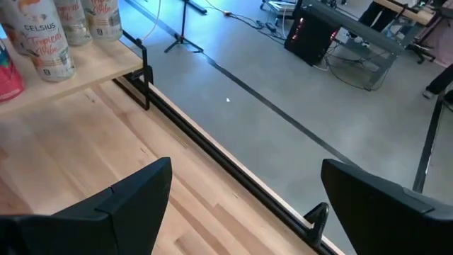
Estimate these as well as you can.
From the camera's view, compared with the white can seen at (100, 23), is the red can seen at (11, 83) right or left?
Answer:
Left.
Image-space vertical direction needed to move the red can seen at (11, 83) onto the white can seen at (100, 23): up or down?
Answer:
Up.
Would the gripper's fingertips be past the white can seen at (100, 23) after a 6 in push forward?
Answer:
Nope.
